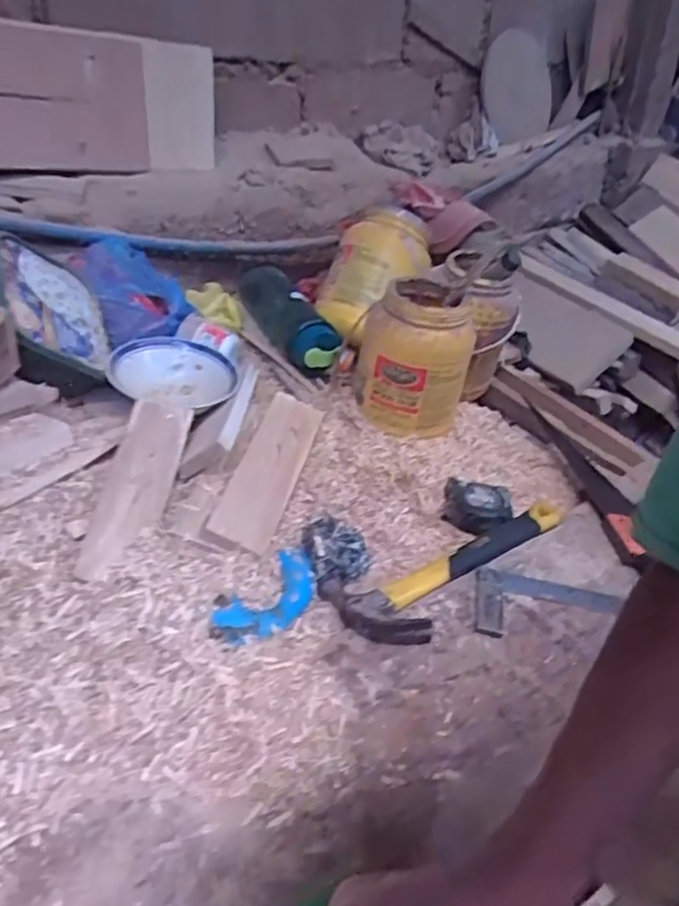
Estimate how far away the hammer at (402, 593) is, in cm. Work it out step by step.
Edge pixels: (324, 599), (562, 514)
Actual size across the view ≈ 29.0 cm
Apparent size = √((562 − 324)² + (599 − 514)²) = 253 px
Focal length ≈ 700 px
Distance from the camera = focal length × actual size ÷ apparent size = 700 × 29.0 ÷ 253 = 80.2 cm
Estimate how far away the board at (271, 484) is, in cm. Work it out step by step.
Edge pixels: (303, 402), (232, 543)
Actual size across the view ≈ 20.0 cm
Apparent size = √((303 − 232)² + (543 − 402)²) = 158 px
Distance from the camera = focal length × actual size ÷ apparent size = 700 × 20.0 ÷ 158 = 88.6 cm
